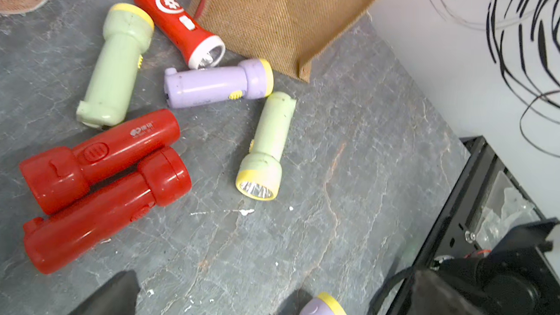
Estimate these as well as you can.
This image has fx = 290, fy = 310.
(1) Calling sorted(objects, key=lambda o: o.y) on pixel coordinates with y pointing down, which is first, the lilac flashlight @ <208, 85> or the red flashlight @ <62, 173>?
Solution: The lilac flashlight.
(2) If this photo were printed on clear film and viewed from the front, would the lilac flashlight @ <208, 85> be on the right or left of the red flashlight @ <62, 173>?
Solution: Right.
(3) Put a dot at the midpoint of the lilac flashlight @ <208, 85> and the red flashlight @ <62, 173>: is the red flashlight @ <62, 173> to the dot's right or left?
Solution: Left.
